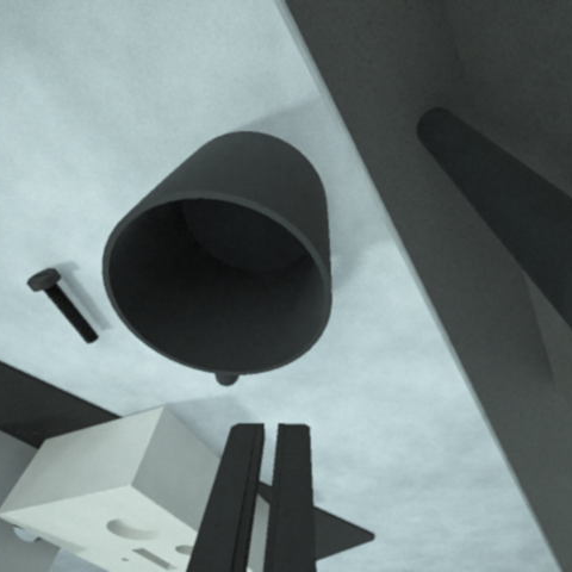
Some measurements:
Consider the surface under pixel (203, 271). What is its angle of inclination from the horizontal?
Approximately 89°.
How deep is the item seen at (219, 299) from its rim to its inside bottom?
Approximately 69 mm.
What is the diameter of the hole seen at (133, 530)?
Approximately 37 mm.
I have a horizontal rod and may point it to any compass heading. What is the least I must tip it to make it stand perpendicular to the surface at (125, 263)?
Approximately 0°.
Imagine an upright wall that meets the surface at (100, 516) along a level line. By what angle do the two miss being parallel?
Approximately 89°.
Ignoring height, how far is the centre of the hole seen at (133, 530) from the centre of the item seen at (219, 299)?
Approximately 241 mm.
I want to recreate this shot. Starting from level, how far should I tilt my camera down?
Approximately 54°.
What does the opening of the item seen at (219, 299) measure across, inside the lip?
Approximately 70 mm.
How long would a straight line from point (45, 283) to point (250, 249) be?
Approximately 110 mm.
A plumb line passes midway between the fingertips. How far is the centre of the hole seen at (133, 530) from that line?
Approximately 236 mm.
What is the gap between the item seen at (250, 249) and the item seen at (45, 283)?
Approximately 79 mm.
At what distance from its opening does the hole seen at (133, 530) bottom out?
Approximately 6 mm.
